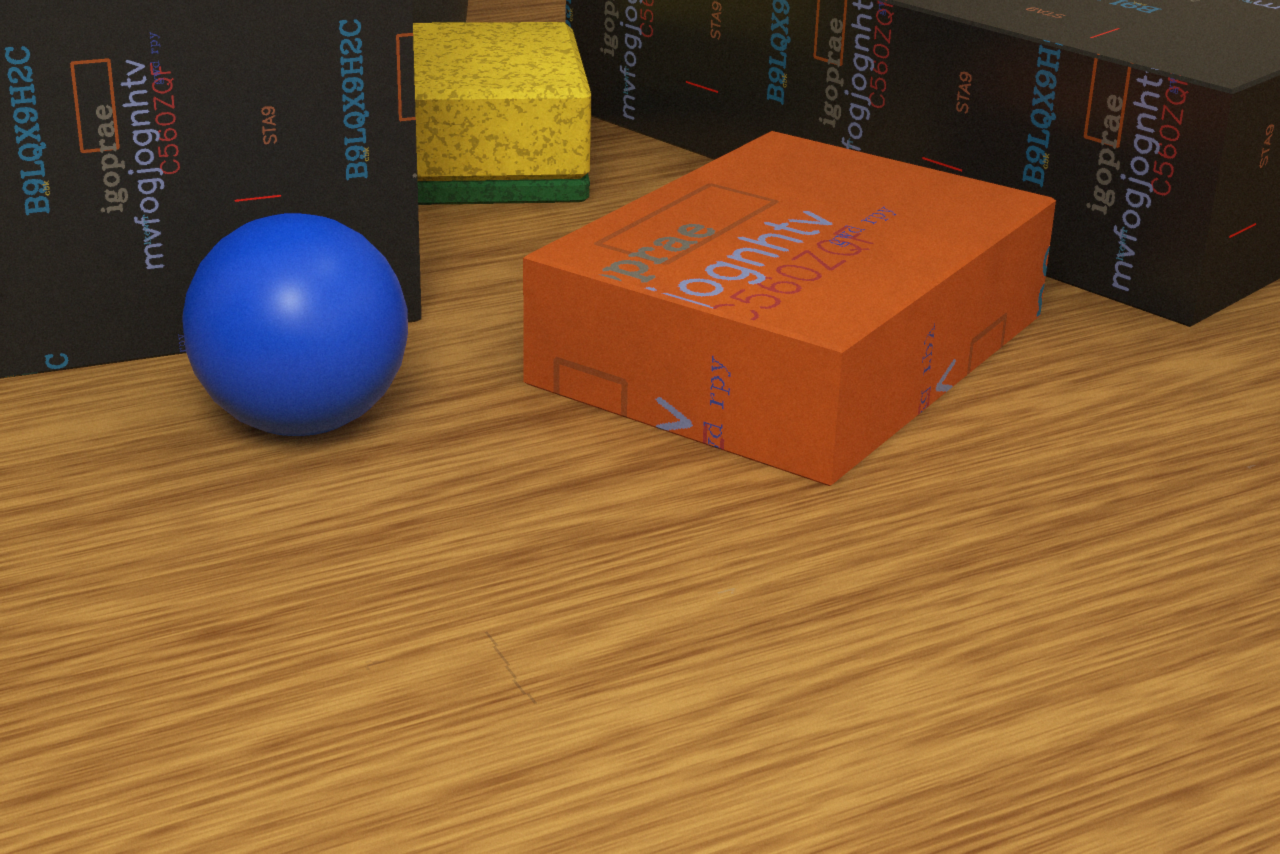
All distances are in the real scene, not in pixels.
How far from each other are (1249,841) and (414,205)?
0.220 m

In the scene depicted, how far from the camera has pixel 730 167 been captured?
0.431 metres

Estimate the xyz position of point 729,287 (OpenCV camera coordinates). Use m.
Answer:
(0.017, -0.027, 0.371)

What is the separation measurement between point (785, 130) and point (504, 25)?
86mm

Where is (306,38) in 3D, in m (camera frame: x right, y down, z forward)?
(-0.067, -0.078, 0.385)

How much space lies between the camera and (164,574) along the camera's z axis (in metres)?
0.329

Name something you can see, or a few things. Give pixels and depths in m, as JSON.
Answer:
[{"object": "ball", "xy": [295, 324], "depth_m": 0.348}]

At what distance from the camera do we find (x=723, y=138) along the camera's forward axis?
51.5 cm

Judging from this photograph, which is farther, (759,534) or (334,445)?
(334,445)

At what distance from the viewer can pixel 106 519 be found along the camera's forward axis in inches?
13.57

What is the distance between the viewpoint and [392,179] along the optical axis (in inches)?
15.96

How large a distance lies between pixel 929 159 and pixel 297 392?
18.6 cm

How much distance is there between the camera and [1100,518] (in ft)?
1.163

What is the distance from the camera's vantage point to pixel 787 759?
28.8 centimetres

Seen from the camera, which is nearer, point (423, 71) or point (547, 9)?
point (423, 71)

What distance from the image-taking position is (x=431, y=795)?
0.278 m

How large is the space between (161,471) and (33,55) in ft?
0.275

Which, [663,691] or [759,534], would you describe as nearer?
[663,691]
